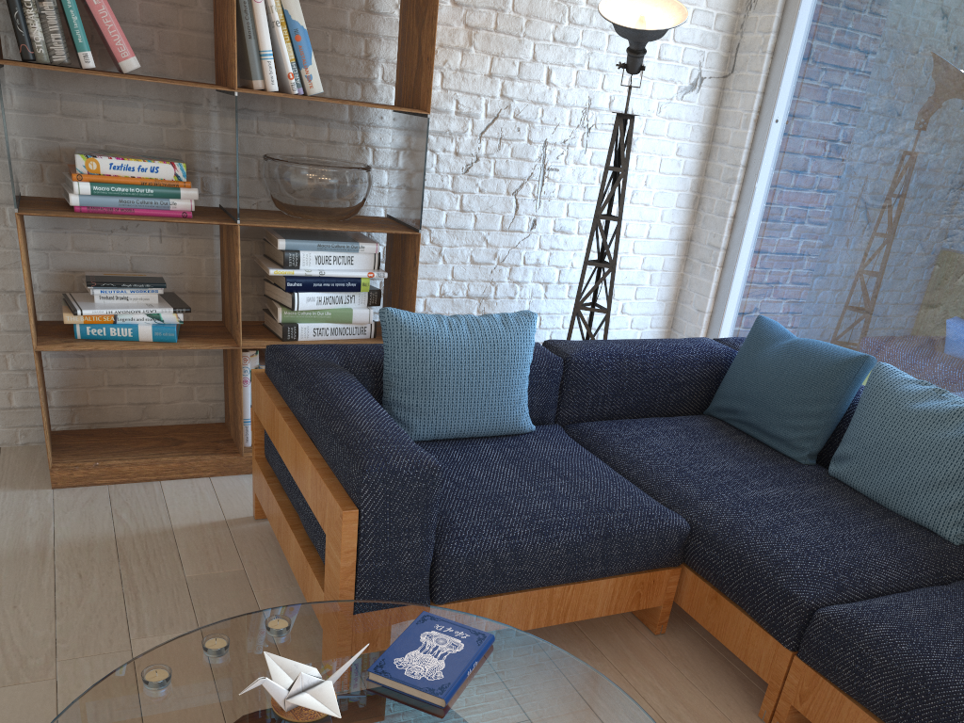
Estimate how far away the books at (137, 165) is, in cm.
272.4
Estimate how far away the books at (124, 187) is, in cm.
273.7
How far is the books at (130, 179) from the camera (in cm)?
273.9
